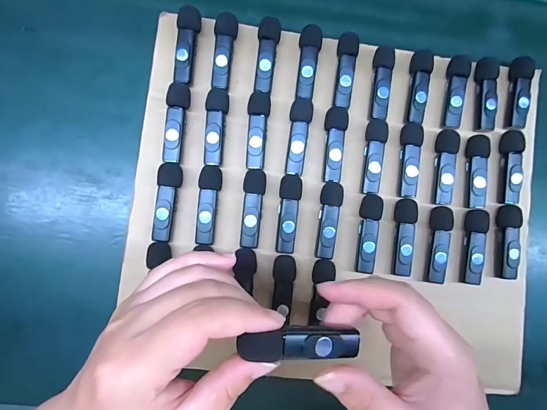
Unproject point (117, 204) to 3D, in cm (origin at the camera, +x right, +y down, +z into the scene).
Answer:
(-13.2, 0.0, 29.6)

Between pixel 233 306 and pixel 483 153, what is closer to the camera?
pixel 233 306

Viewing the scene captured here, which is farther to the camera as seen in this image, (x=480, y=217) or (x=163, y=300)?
(x=480, y=217)

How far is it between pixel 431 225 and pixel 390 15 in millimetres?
200

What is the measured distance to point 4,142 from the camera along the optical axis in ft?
0.956

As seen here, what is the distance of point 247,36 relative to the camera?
0.301 meters

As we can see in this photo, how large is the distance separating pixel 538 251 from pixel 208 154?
0.311m

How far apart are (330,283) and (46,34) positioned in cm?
31.5

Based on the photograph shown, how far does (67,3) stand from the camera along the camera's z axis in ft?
1.014

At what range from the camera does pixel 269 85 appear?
0.971 feet

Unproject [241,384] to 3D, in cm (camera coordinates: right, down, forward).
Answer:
(-1.5, 8.8, 16.9)

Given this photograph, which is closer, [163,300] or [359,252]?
[163,300]

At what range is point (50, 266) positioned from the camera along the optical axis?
0.944 feet

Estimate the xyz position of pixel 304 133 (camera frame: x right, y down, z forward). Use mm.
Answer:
(26, -60, 292)

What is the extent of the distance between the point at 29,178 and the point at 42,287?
9.0 cm

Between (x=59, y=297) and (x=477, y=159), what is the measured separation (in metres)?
0.372

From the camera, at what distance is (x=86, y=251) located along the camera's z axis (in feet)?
0.962

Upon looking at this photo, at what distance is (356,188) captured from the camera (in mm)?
305

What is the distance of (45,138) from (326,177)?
24.0 cm

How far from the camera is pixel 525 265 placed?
1.008 ft

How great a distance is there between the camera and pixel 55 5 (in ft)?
1.006
